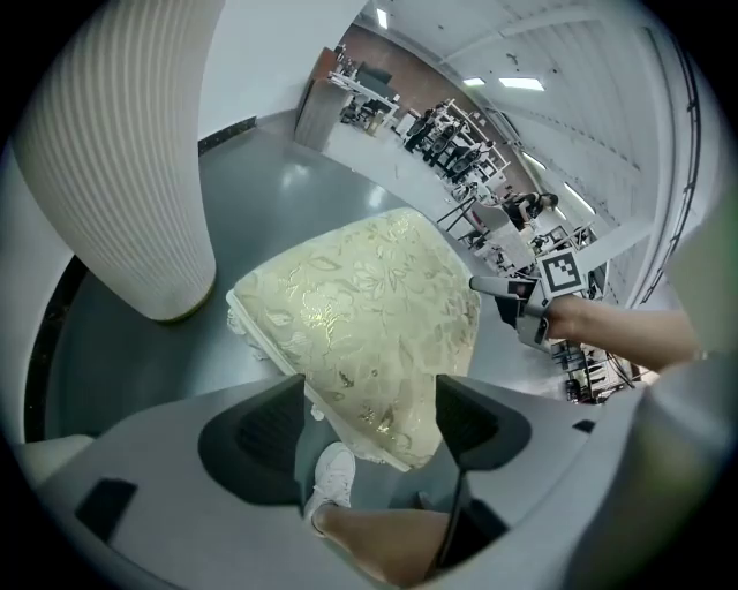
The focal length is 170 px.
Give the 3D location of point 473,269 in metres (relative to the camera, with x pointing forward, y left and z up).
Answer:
(1.524, -0.978, 0.245)

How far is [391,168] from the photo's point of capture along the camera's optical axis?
8.133 feet

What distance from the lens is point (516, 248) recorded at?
2.021 m

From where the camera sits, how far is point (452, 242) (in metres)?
1.492

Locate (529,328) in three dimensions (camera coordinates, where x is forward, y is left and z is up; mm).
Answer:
(219, -254, -55)

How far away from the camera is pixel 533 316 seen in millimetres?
211

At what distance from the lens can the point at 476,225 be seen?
1.940m

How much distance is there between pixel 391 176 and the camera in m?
2.289

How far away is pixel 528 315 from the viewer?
0.216 m

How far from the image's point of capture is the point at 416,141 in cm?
384.9

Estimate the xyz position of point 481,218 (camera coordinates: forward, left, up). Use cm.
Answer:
(180.3, -132.9, 92.3)

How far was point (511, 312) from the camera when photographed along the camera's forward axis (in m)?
0.264
